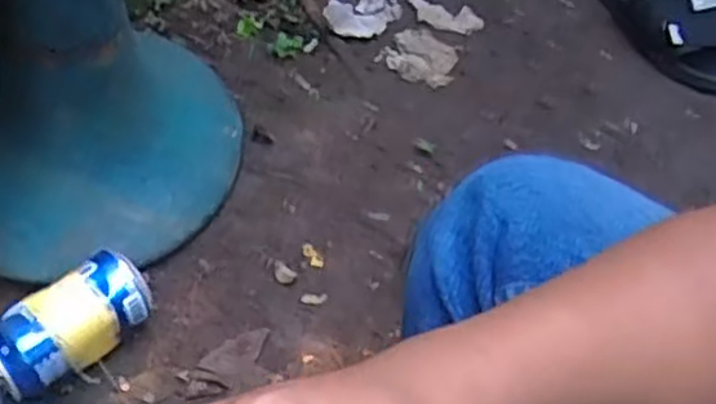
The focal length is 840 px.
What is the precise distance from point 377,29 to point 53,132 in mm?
362

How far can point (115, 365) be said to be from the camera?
0.628 metres

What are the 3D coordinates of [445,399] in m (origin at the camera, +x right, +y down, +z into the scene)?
(0.027, 0.062, 0.269)

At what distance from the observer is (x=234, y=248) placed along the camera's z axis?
700 millimetres

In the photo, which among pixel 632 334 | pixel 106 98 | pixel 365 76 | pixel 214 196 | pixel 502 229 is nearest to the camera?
pixel 632 334

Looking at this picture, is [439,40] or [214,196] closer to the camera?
[214,196]

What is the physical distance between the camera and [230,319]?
2.196 feet

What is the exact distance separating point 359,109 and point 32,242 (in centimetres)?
32.4

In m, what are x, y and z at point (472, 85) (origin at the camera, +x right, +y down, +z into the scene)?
(0.116, -0.118, 0.852)

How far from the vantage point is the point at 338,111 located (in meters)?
0.803

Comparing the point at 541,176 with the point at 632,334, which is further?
the point at 541,176

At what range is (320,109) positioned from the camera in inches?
31.47

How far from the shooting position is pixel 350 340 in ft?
2.188

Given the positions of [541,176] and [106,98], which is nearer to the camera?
[541,176]

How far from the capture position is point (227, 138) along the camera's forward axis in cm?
74.6

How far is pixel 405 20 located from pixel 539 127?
0.181 metres

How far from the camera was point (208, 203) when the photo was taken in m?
0.696

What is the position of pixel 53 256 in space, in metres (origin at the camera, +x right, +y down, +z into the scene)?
(-0.244, 0.043, 0.665)

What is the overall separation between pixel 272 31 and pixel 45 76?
286mm

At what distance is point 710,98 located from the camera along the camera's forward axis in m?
0.868

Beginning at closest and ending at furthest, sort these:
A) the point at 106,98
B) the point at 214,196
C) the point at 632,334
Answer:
the point at 632,334 → the point at 106,98 → the point at 214,196

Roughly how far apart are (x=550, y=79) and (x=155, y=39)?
40.2cm

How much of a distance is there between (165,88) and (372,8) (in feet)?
0.848
